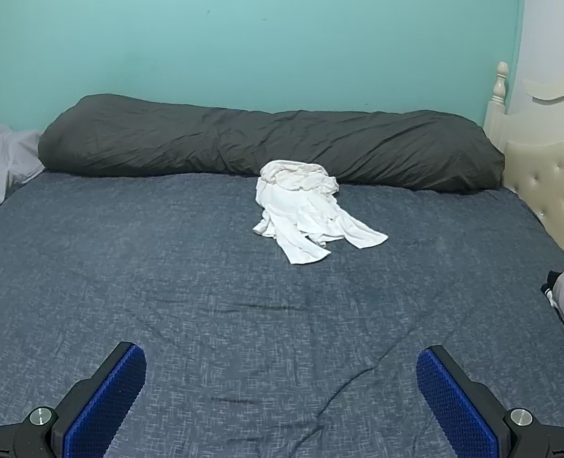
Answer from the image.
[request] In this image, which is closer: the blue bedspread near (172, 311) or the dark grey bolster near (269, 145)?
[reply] The blue bedspread
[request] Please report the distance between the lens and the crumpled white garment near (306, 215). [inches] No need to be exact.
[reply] 37 inches
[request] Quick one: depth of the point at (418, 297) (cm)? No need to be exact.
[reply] 69 centimeters
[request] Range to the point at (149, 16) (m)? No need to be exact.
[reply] 1.05 meters
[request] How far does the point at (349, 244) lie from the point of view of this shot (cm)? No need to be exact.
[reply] 85 centimeters
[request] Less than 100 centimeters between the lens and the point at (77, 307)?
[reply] Yes
